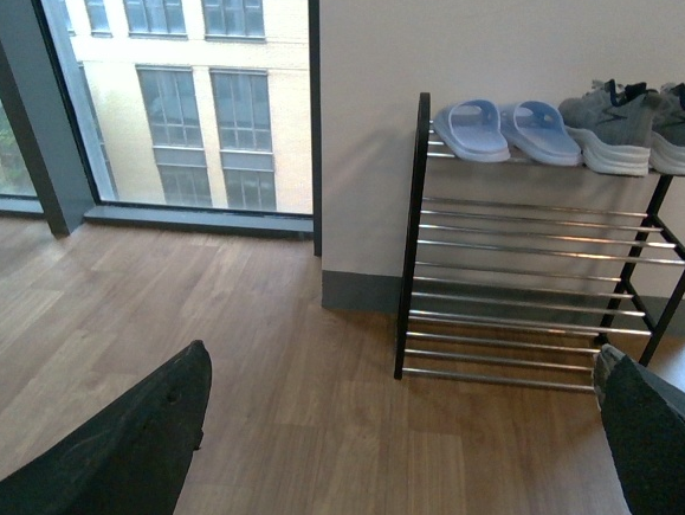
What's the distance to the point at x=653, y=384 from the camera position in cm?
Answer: As far as I can tell, the point at x=653, y=384 is 8.1 centimeters from the camera.
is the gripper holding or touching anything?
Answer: no, there's nothing between its fingers and it isn't holding anything.
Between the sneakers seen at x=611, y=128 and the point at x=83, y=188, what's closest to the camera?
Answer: Looking at the sneakers seen at x=611, y=128 and the point at x=83, y=188, what sits nearer the lens is the sneakers seen at x=611, y=128.
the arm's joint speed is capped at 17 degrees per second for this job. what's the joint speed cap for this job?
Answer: it's capped at 17 degrees per second.
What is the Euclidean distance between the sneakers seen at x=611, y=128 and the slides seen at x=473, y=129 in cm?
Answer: The straight-line distance between the sneakers seen at x=611, y=128 and the slides seen at x=473, y=129 is 20.0 centimeters.
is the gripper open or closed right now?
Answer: the gripper is open, with its two fingers wide apart.
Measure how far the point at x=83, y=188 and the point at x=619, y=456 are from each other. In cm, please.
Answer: In the real scene, the point at x=83, y=188 and the point at x=619, y=456 are separated by 177.0 centimeters, point to point.
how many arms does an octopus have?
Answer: an octopus has eight arms.
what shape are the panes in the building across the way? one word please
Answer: rectangular
